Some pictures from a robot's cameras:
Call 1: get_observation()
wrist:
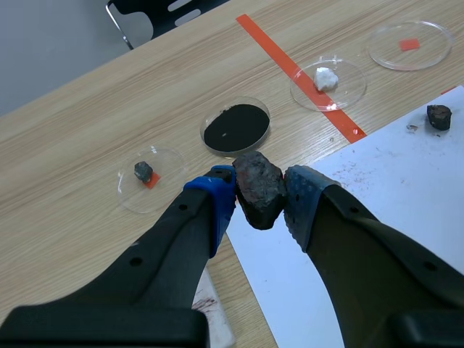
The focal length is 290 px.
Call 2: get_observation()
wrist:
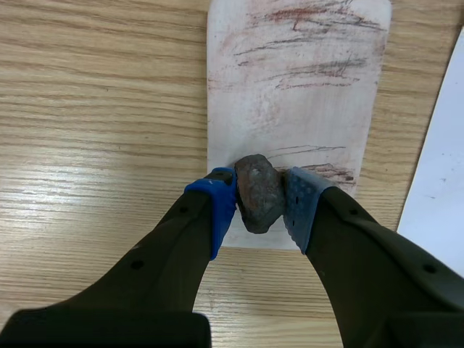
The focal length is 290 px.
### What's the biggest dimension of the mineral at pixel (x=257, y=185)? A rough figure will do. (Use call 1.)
3cm.

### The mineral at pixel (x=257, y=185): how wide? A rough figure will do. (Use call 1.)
2cm.

